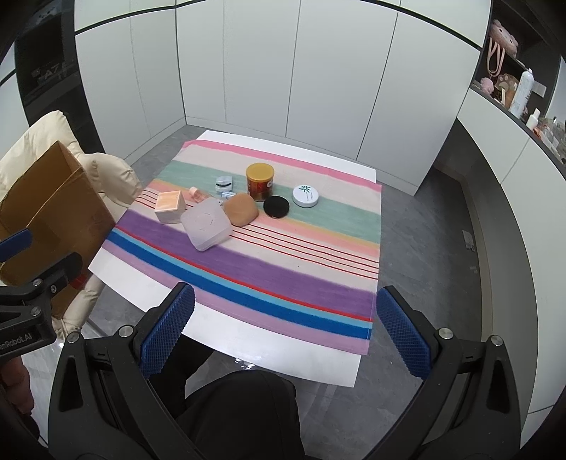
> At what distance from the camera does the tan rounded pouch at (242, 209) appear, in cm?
41.7
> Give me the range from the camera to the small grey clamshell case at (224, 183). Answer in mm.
466
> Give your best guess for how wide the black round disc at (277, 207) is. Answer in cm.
5.5
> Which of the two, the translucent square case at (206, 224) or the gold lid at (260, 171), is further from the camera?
gold lid
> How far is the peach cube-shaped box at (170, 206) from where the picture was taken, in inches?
14.8
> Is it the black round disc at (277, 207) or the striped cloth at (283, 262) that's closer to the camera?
striped cloth
